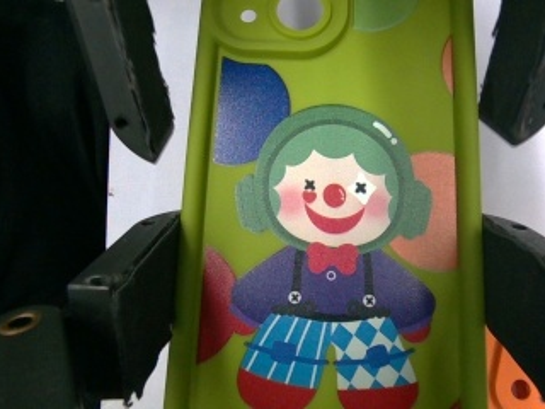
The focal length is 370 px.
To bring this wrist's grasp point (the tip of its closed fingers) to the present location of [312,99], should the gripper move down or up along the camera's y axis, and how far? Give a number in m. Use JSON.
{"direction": "up", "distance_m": 0.031}

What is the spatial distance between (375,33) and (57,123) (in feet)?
0.75

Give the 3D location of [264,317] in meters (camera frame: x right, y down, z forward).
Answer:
(-0.002, 0.024, 0.078)

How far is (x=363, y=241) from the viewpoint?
0.08 meters

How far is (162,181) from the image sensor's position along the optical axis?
0.18 metres

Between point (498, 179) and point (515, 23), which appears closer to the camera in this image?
point (515, 23)

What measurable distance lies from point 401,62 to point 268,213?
1.92 inches

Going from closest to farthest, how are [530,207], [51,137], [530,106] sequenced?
1. [530,106]
2. [530,207]
3. [51,137]

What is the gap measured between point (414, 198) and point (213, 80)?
0.06m

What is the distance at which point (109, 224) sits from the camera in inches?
6.85

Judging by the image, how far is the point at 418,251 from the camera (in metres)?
0.08

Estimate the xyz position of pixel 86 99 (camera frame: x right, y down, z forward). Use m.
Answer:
(-0.124, -0.070, 0.251)

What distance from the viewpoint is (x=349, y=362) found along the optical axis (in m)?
0.08

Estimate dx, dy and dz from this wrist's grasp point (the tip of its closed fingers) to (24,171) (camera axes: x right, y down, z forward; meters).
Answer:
(-0.165, -0.027, 0.120)

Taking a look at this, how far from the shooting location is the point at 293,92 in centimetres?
8.8

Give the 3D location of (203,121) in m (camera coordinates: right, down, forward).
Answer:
(-0.016, -0.019, 0.087)

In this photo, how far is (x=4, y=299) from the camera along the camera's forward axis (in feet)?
0.72

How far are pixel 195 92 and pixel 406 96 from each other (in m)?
0.05

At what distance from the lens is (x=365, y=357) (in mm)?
76

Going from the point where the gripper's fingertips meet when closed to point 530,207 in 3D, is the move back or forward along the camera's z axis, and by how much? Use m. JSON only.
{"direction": "forward", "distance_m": 0.063}

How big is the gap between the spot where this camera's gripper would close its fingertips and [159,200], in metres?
0.09

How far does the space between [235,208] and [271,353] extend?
0.104ft

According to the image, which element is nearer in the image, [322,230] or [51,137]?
[322,230]

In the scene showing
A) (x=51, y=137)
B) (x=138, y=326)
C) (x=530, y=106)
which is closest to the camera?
(x=138, y=326)

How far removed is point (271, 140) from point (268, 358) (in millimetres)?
48

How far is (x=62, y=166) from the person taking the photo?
9.75 inches

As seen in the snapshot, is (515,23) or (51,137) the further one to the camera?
(51,137)
